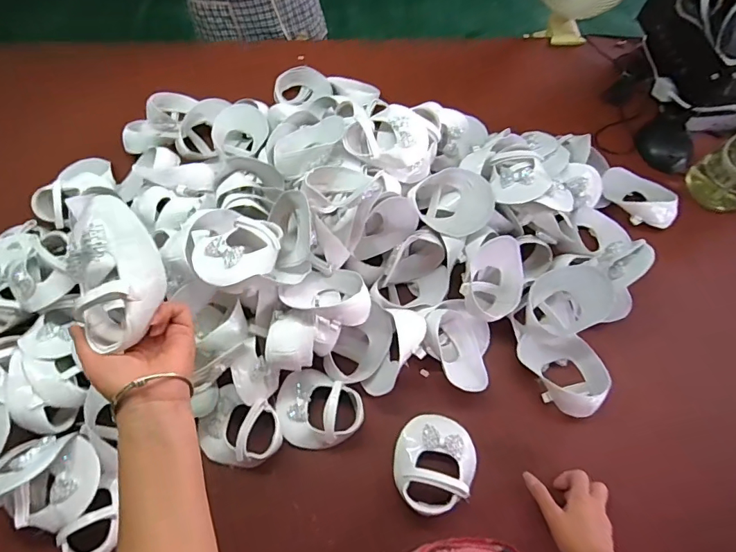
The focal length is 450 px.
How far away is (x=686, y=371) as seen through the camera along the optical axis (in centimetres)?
80.8

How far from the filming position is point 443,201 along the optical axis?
2.647 ft

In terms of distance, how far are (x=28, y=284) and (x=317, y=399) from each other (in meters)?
0.520

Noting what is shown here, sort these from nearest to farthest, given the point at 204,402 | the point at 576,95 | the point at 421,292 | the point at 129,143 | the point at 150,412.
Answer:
the point at 150,412, the point at 204,402, the point at 421,292, the point at 129,143, the point at 576,95

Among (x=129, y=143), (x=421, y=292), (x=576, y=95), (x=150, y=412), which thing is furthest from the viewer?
(x=576, y=95)

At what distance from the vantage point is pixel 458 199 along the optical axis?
2.594 feet

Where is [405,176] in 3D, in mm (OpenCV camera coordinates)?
(65, -179, 786)

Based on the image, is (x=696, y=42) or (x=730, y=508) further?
(x=696, y=42)

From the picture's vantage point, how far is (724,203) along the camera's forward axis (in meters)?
0.955

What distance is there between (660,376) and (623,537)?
259 mm

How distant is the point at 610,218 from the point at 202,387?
0.811m

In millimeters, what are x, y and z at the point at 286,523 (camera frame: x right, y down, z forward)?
(-124, 365, 696)

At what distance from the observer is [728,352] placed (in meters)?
0.822

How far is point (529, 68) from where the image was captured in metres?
1.189

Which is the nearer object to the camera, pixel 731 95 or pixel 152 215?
pixel 152 215

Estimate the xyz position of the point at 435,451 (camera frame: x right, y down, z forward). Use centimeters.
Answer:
(9.9, 26.1, 70.7)

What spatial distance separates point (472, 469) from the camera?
70.6 cm

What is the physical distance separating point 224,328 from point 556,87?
1003mm

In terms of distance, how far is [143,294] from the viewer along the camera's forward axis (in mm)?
408

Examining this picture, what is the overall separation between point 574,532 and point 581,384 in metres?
0.230

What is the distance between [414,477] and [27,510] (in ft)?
1.772

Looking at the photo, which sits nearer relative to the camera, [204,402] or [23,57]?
[204,402]

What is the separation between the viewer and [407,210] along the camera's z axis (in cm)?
76.4
